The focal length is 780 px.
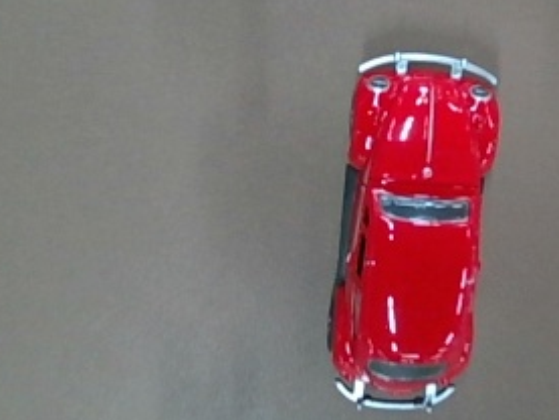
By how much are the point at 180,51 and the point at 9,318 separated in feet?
0.340

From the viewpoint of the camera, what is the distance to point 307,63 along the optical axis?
24.6 centimetres

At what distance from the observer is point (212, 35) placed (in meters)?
0.245

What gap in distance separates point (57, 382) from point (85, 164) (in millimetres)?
75

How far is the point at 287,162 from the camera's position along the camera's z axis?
255 millimetres

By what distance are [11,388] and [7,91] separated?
9.9 centimetres

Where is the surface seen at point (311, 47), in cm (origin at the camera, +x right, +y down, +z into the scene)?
(1.0, -5.1, 24.4)

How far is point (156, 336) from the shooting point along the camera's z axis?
271 mm

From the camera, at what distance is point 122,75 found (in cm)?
24.9

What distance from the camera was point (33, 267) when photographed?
0.267 meters

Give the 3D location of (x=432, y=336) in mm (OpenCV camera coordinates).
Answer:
(46, 38, 235)

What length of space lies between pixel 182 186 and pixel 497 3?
11.6 cm

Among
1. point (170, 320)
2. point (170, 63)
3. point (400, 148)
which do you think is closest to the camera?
point (400, 148)

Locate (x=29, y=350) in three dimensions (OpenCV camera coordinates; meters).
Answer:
(-0.080, 0.045, 0.274)

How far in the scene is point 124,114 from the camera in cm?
25.2

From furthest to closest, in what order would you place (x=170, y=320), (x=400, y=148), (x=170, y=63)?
(x=170, y=320) → (x=170, y=63) → (x=400, y=148)

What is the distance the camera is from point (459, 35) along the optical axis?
0.241 m

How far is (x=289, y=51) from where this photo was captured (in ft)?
0.804

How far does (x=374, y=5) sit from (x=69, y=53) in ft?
0.311

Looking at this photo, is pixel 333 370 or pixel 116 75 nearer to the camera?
pixel 116 75

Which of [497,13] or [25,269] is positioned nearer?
[497,13]

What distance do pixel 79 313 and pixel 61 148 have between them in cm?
5.5

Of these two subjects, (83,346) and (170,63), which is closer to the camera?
(170,63)
